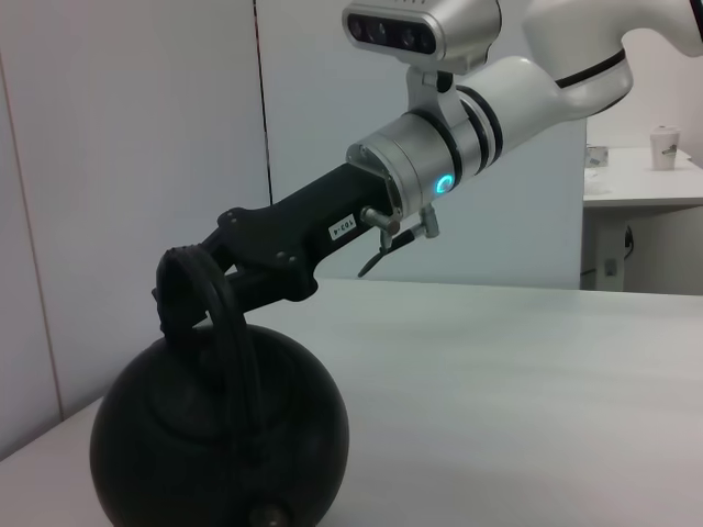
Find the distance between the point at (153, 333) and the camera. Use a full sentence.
The point at (153, 333) appears at a camera distance of 69.2 cm.
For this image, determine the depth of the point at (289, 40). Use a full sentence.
The scene depth at the point at (289, 40) is 85.5 cm.
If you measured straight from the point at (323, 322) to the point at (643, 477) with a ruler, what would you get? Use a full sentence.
Measured in 3D, the distance from the point at (323, 322) to the point at (643, 477) is 39.7 cm.
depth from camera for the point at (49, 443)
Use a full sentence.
The camera's distance to the point at (49, 443) comes out to 52.9 cm.
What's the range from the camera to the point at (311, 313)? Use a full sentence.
The point at (311, 313) appears at a camera distance of 79.3 cm.
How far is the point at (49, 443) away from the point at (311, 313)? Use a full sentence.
Measured point to point, the point at (49, 443) and the point at (311, 313) are 33.6 cm apart.
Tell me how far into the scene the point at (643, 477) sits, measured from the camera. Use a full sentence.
The point at (643, 477) appears at a camera distance of 43.2 cm.
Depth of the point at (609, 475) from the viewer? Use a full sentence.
The point at (609, 475) has a depth from the camera of 43.6 cm.
